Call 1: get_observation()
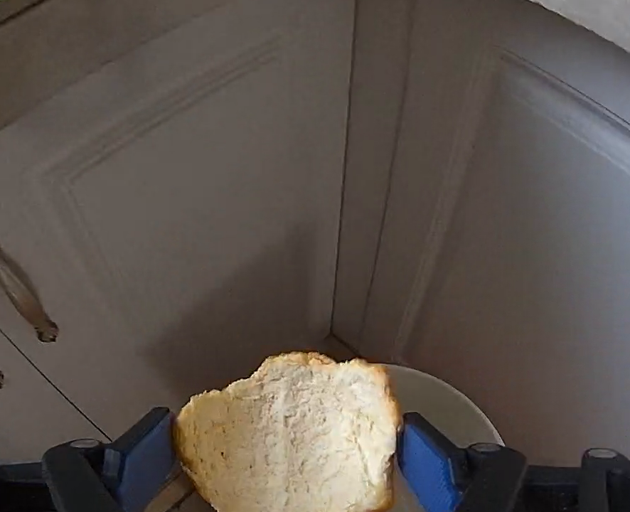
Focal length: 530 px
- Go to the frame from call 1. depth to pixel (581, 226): 396mm
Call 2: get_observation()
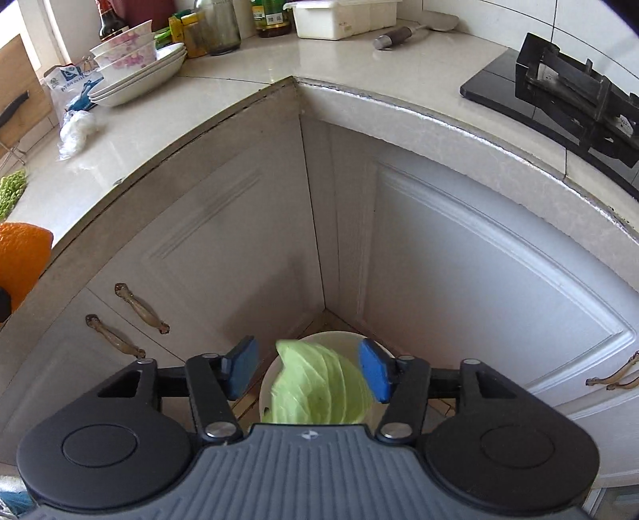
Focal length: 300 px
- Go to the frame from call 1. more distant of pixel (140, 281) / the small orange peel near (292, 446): pixel (140, 281)
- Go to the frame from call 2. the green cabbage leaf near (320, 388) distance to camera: 131mm
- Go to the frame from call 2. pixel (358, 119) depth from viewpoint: 278mm
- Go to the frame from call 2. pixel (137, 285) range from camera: 346mm
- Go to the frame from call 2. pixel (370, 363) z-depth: 114mm
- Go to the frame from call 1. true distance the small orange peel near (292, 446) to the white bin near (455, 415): 365mm
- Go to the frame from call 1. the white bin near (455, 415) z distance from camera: 453mm
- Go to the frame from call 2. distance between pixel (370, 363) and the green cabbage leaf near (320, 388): 31mm
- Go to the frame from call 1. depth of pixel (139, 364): 501mm
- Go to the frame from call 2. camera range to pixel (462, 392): 70mm
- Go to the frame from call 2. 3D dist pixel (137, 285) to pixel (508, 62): 656mm
